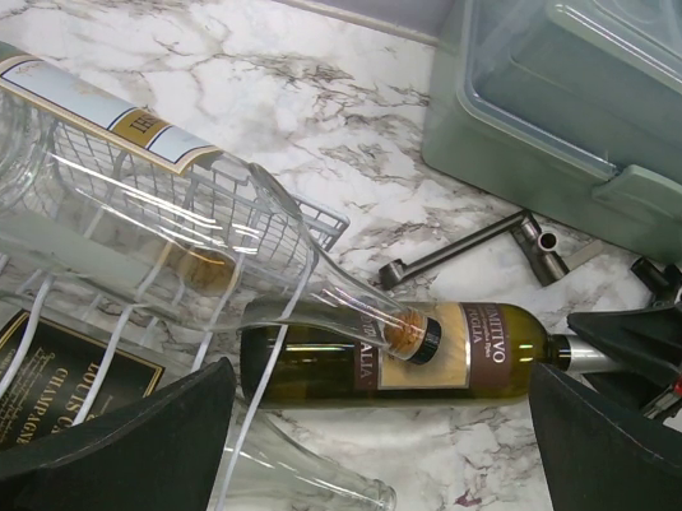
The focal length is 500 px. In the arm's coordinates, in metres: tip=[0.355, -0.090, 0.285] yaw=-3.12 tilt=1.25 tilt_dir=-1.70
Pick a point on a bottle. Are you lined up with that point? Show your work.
Bottle: pixel (111, 198)
Where the gripper would land if it went straight down: (261, 437)
Offset right in the image ≈ -0.094 m
Offset up in the image ≈ 0.089 m
Image right, in the arm's axes = (cos(yaw), sin(yaw)) = (cos(-3.12), sin(-3.12)) = (-1.000, -0.022)
Image up, in the arm's axes = (-sin(yaw), cos(yaw)) = (0.022, -1.000)
Move = offset right * image right + offset up * image up = -0.094 * (-1.000, -0.022) + 0.089 * (0.022, -1.000) = (0.096, -0.087) m
Goal = tip + move = (0.355, -0.090) + (0.096, -0.087) = (0.451, -0.177) m
Length of the move = sqrt(0.096^2 + (-0.087)^2) = 0.130 m
Lined up (within 0.02 m)? 0.130 >= 0.02, so no
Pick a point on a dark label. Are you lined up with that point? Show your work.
Dark label: pixel (40, 404)
Where the gripper would land if it went straight down: (261, 437)
Offset right in the image ≈ -0.120 m
Offset up in the image ≈ 0.009 m
Image right, in the arm's axes = (cos(yaw), sin(yaw)) = (cos(-3.12), sin(-3.12)) = (-1.000, -0.022)
Image up, in the arm's axes = (-sin(yaw), cos(yaw)) = (0.022, -1.000)
Move = offset right * image right + offset up * image up = -0.120 * (-1.000, -0.022) + 0.009 * (0.022, -1.000) = (0.120, -0.006) m
Goal = tip + move = (0.355, -0.090) + (0.120, -0.006) = (0.475, -0.096) m
Length of the move = sqrt(0.120^2 + (-0.006)^2) = 0.120 m
Lined up (within 0.02 m)? 0.120 >= 0.02, so no
